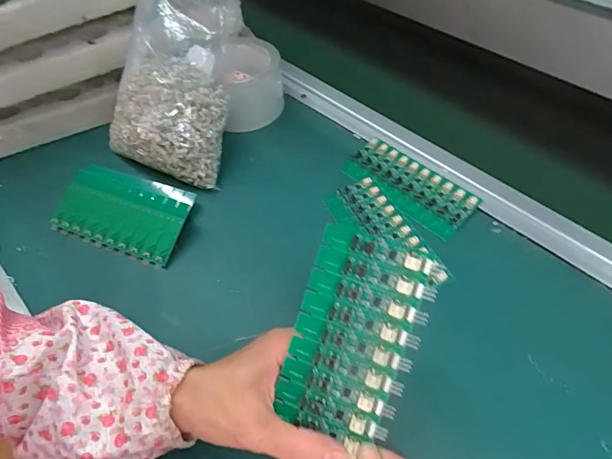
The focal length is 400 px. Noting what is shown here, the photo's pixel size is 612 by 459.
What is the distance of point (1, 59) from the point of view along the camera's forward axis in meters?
0.413

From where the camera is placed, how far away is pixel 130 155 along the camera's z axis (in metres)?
0.435

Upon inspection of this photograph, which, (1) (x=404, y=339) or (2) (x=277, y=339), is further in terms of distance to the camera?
(2) (x=277, y=339)

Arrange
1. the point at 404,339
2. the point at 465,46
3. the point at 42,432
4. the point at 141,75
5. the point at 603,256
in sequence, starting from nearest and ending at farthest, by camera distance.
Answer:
the point at 404,339, the point at 42,432, the point at 603,256, the point at 141,75, the point at 465,46

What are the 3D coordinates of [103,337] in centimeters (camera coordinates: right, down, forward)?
(-14.5, 7.7, 28.4)

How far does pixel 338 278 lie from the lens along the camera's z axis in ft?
0.743

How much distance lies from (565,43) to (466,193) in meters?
0.272

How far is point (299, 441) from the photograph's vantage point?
0.698ft

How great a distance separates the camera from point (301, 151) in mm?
449

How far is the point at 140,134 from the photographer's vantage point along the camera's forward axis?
1.316ft

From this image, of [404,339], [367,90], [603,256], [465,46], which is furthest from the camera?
[367,90]

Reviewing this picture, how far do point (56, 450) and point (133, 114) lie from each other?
293mm

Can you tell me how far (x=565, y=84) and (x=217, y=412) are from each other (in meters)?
0.568

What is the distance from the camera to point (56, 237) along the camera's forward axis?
0.399 m

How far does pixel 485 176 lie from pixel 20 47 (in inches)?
19.78

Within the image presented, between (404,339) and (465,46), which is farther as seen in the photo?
(465,46)

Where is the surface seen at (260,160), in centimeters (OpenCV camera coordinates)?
(-5.1, -7.9, 44.9)

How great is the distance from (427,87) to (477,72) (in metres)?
0.074

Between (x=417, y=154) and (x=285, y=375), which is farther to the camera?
(x=417, y=154)

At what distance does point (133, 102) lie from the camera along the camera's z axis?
1.307 ft

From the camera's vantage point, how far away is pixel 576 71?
0.499m

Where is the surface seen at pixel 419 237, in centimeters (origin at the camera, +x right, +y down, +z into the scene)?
(10.8, 0.8, 37.8)

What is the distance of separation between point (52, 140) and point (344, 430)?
0.468 m
